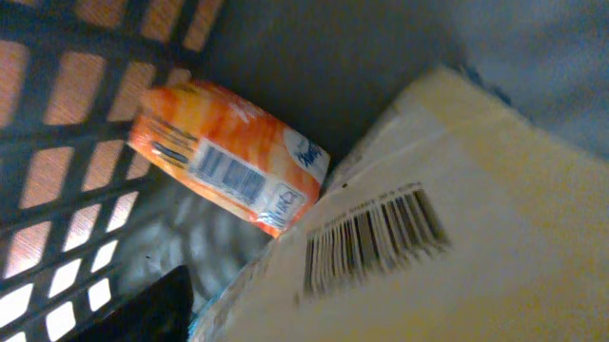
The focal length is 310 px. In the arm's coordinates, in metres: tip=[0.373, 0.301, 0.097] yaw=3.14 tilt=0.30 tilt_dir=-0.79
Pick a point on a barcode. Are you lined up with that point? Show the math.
Barcode: at (219, 169)
Where the gripper would land: (333, 201)
Offset right in the image ~ -0.037 m
Offset up in the image ~ 0.028 m
Image right, in the arm's axes = (cos(yaw), sin(yaw)) = (cos(3.14), sin(3.14)) = (-1.000, 0.002)
Image up, in the arm's axes = (-sin(yaw), cos(yaw)) = (-0.002, -1.000)
Move = offset right * image right + offset up * image up = -0.037 * (-1.000, 0.002) + 0.028 * (-0.002, -1.000) = (0.037, -0.028) m
New position = tip + move = (0.373, 0.301) + (0.037, -0.028) = (0.410, 0.273) m
Length of the move = sqrt(0.037**2 + (-0.028)**2) = 0.046 m
Lined up (within 0.02 m)? 0.046 >= 0.02, so no
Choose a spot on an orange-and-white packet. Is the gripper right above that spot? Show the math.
Orange-and-white packet: at (245, 161)
Where the gripper would land: (333, 201)
Offset right in the image ~ -0.027 m
Offset up in the image ~ 0.031 m
Image right, in the arm's axes = (cos(yaw), sin(yaw)) = (cos(3.14), sin(3.14)) = (-1.000, 0.002)
Image up, in the arm's axes = (-sin(yaw), cos(yaw)) = (-0.002, -1.000)
Move = offset right * image right + offset up * image up = -0.027 * (-1.000, 0.002) + 0.031 * (-0.002, -1.000) = (0.027, -0.031) m
New position = tip + move = (0.373, 0.301) + (0.027, -0.031) = (0.400, 0.270) m
Length of the move = sqrt(0.027**2 + (-0.031)**2) = 0.041 m
Lined up (within 0.02 m)? 0.041 >= 0.02, so no
